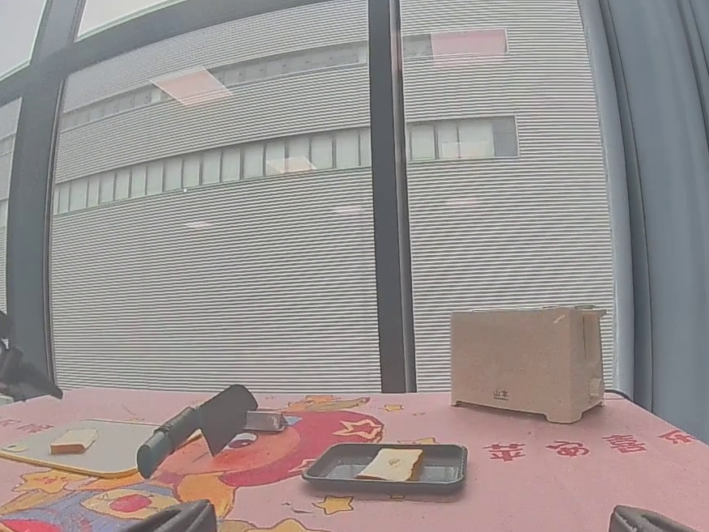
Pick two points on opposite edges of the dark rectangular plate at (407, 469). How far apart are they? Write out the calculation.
Actual size: about 16.3 cm
Edge pixels: (305, 468), (465, 471)
Size in the image = sqrt((465 - 305)^2 + (471 - 468)^2) = 160 px
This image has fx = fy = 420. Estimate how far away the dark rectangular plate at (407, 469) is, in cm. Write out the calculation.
Distance = focal length * actual size / size in the image = 420 * 16.3 / 160 = 42.8 cm
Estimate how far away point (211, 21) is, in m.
1.201
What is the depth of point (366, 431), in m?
0.568
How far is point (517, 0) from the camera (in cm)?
108.9
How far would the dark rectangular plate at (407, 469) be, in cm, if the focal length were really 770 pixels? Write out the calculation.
Distance = focal length * actual size / size in the image = 770 * 16.3 / 160 = 78.4 cm
